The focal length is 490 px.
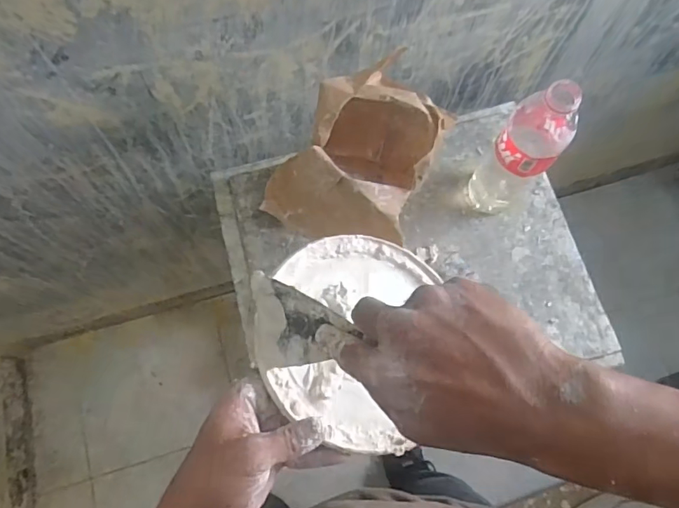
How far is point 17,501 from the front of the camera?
1.202 m

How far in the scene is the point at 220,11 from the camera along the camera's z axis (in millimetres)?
514

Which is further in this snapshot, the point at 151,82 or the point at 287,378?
the point at 151,82

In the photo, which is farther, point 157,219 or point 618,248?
point 618,248

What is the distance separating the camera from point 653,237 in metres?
1.646

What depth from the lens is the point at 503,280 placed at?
0.613m

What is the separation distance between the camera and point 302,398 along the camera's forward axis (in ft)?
1.199

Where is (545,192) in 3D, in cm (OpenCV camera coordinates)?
(28.2, -8.5, 66.7)

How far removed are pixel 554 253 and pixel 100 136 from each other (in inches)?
24.25

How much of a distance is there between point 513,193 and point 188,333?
41.21 inches

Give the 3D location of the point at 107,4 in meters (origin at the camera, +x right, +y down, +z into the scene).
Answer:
(-0.221, -0.238, 0.466)

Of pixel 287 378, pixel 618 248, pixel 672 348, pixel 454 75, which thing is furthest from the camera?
pixel 618 248

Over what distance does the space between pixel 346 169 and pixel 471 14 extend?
261 mm

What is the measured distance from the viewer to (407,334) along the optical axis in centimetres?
23.5

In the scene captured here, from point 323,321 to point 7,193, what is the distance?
0.599 m

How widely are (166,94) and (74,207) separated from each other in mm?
304

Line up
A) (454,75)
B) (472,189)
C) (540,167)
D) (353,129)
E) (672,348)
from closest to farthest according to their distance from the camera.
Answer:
(540,167)
(353,129)
(472,189)
(454,75)
(672,348)

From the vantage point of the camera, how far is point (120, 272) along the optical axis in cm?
104.8

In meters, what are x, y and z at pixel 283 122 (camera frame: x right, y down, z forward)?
(-0.085, -0.198, 0.736)

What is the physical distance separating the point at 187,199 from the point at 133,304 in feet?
2.127

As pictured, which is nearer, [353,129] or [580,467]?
[580,467]

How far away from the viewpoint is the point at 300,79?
2.159ft

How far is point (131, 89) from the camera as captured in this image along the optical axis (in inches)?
22.81
